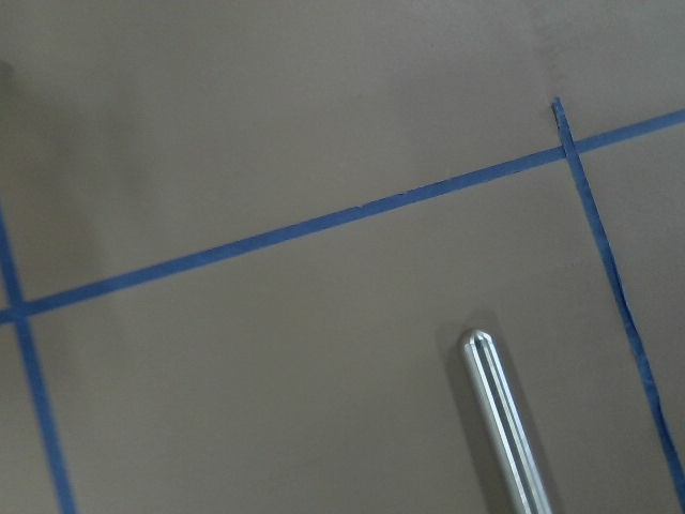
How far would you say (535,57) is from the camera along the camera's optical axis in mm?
377

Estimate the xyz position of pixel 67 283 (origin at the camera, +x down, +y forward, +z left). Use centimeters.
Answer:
(1.5, 32.6, 18.0)

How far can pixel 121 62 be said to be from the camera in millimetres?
342

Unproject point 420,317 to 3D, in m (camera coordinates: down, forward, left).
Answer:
(0.040, 0.350, -0.054)

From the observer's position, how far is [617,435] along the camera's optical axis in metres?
0.357

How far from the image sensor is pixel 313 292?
0.343 meters

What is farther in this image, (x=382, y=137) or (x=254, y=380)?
(x=382, y=137)

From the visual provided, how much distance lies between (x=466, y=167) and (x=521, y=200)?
4.8cm

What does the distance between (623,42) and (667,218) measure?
14.2 centimetres

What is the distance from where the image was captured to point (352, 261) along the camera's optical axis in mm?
348

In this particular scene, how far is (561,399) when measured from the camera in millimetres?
355

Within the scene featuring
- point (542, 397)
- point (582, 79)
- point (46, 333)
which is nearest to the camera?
point (46, 333)

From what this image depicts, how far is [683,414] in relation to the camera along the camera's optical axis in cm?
36.7

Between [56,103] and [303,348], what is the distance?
23.5cm

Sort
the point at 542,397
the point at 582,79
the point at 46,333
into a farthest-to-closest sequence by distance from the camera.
the point at 582,79 > the point at 542,397 > the point at 46,333

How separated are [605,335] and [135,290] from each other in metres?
0.332

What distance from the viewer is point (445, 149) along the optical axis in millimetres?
362

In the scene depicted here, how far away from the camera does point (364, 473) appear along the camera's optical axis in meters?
0.336

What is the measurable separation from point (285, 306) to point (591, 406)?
230 millimetres

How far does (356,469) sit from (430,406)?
0.066 m

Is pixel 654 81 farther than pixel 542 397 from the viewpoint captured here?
Yes

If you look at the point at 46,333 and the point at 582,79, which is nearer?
the point at 46,333

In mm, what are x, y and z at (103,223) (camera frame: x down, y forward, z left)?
(-24, 331, 160)
